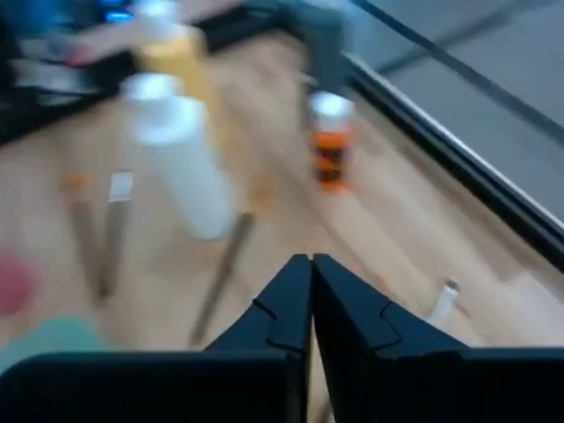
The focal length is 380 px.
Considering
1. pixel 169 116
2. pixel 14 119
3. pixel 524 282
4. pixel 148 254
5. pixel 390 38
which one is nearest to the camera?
pixel 169 116

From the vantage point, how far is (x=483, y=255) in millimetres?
330

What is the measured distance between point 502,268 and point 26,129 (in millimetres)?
555

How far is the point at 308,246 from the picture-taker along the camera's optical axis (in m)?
0.353

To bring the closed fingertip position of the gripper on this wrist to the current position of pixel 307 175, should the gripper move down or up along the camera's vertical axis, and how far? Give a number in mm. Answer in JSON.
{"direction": "up", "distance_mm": 55}

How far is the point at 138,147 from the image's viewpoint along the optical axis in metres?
0.448

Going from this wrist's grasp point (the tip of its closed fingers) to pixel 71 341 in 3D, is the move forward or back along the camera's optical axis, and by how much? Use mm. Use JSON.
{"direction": "forward", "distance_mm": 152}

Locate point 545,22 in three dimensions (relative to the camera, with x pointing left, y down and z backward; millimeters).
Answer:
(-1306, -933, -1859)

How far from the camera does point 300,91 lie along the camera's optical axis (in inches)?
18.70

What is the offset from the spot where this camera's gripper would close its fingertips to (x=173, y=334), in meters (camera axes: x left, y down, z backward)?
(0.101, 0.085, -0.210)

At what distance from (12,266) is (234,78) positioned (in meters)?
0.331

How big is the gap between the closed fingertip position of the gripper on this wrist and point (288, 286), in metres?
0.028

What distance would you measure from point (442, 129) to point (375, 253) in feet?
0.516

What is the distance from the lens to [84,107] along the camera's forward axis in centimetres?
49.4

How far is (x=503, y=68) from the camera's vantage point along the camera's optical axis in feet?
5.606

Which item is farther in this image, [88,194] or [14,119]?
[14,119]

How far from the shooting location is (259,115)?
458 mm

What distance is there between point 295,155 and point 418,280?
182 millimetres

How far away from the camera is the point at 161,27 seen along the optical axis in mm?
306

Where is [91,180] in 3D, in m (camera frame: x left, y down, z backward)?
(0.214, -0.035, -0.427)

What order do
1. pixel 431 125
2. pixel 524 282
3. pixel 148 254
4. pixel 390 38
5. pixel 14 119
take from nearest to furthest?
pixel 524 282 → pixel 148 254 → pixel 431 125 → pixel 14 119 → pixel 390 38

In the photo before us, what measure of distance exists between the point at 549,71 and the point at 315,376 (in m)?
1.949

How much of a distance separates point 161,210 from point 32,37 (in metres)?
0.292

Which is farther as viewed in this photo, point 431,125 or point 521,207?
point 431,125

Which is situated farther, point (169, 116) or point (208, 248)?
point (208, 248)

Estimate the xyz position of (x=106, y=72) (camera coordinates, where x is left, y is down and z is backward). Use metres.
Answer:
(0.235, -0.186, -0.506)

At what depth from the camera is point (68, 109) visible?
0.487 metres
